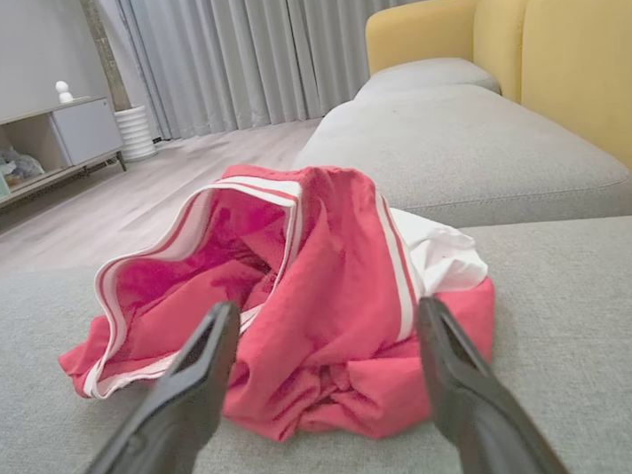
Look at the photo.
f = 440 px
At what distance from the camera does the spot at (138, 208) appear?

Maybe 2.16 metres.

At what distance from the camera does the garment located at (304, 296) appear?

Maybe 0.20 metres.

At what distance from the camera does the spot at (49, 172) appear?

Maybe 2.57 metres.

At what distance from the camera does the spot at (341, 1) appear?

Maybe 3.42 metres.

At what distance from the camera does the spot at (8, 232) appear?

Maybe 2.16 metres.

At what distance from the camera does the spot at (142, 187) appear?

Maybe 2.54 metres.

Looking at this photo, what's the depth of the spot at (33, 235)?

Estimated at 2.04 metres.

